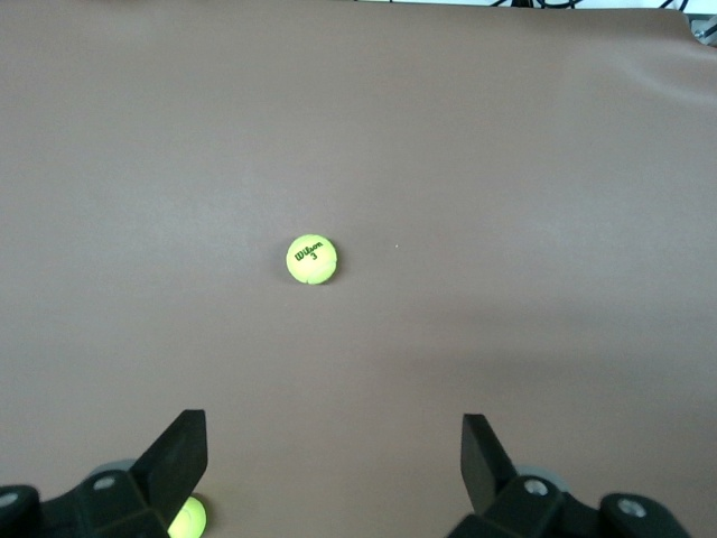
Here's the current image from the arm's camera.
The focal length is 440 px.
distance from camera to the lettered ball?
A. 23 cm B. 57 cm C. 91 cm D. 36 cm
B
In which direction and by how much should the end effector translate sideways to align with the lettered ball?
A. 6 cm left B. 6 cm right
A
